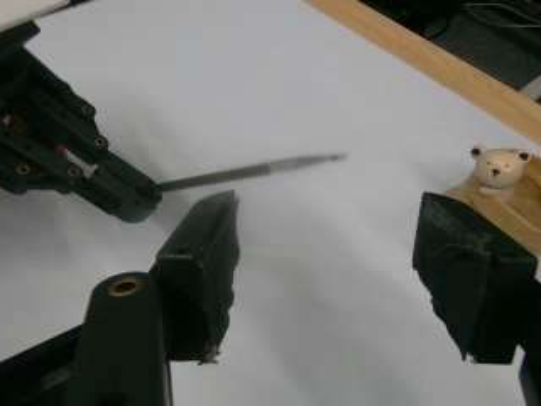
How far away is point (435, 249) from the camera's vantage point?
8.8 centimetres

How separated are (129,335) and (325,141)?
32.9 centimetres

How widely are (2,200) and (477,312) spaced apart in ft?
1.185

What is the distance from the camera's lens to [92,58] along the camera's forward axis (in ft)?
1.383

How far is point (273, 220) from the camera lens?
1.031 ft

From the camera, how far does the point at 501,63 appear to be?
1471mm

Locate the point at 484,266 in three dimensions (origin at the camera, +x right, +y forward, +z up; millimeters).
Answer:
(42, 70, -12)

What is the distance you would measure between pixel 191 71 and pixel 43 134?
227 millimetres

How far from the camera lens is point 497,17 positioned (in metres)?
1.659

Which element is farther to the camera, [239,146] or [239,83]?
[239,83]

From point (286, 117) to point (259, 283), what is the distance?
0.181 metres

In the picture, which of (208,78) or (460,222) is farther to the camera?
(208,78)

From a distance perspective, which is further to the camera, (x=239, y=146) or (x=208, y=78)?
(x=208, y=78)

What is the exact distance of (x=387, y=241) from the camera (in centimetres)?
30.7

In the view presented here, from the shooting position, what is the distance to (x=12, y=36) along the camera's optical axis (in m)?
0.173

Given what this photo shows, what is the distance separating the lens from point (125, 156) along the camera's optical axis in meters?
0.347

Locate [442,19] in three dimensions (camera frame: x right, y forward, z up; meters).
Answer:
(0.783, 1.623, 0.836)

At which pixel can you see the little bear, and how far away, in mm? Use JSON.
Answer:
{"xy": [496, 166], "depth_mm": 228}
